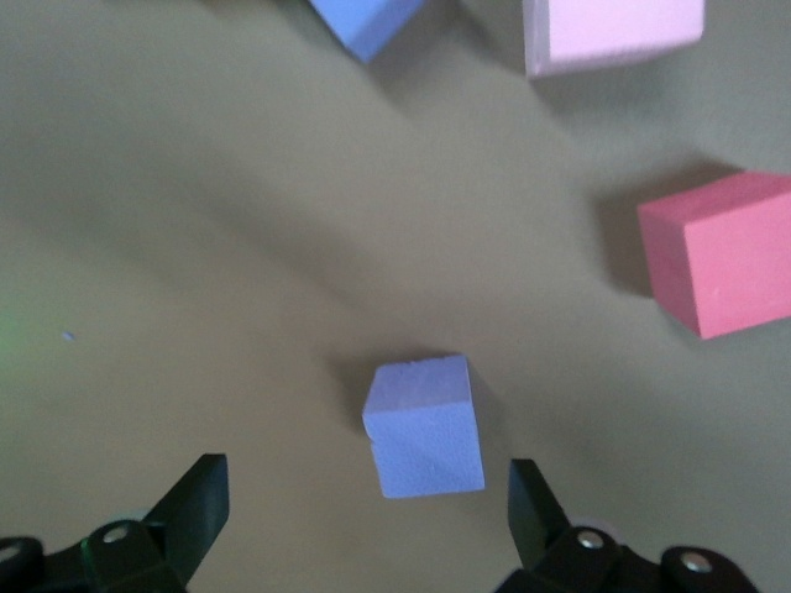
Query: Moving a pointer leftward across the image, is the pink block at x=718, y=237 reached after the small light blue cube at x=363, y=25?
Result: no
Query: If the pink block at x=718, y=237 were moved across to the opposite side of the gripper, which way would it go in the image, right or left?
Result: left
